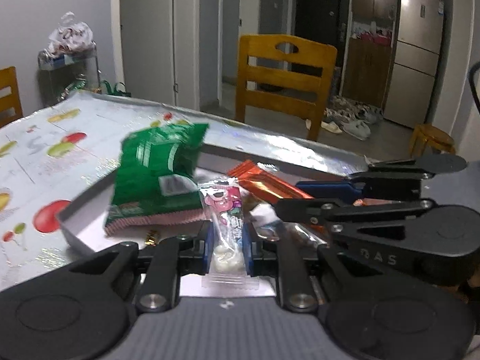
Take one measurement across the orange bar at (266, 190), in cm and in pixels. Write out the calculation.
Actual size ≈ 2.4 cm
Edge pixels: (261, 200), (276, 176)
Apparent size = √((276 - 261)² + (200 - 176)²) = 28 px
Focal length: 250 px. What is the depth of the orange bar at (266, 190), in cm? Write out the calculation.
Distance = focal length × actual size / apparent size = 250 × 2.4 / 28 = 21.4 cm
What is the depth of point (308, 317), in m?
0.052
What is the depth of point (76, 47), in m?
1.059
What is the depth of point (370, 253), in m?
0.101
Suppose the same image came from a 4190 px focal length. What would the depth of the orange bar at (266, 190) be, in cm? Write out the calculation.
Distance = focal length × actual size / apparent size = 4190 × 2.4 / 28 = 359.1 cm
